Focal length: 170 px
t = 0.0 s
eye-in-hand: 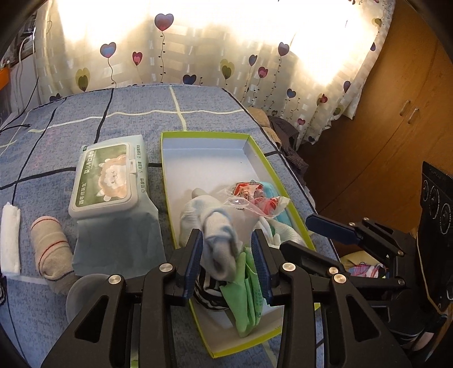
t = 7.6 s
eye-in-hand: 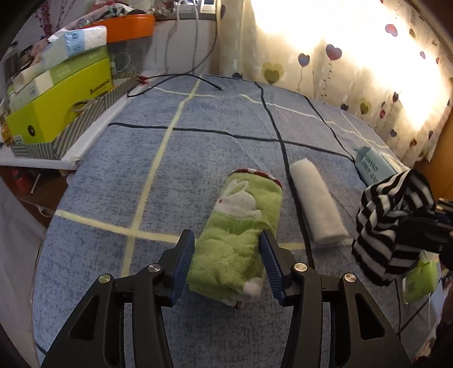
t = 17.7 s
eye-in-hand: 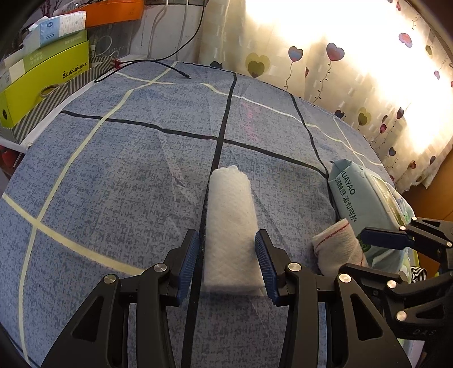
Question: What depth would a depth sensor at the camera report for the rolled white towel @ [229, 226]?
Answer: That's 12.5 centimetres.

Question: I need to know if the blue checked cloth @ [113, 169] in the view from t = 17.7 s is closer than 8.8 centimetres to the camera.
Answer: no

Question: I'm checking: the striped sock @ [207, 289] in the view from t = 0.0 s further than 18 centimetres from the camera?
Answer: no

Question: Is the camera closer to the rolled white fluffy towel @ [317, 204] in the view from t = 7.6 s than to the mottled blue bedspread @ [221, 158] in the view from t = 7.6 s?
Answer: yes

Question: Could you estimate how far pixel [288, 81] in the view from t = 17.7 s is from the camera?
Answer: 40.4 centimetres.

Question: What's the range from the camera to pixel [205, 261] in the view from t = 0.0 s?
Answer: Close to 13.1 centimetres.

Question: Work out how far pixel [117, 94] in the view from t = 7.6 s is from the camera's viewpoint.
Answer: The depth is 28.3 centimetres.

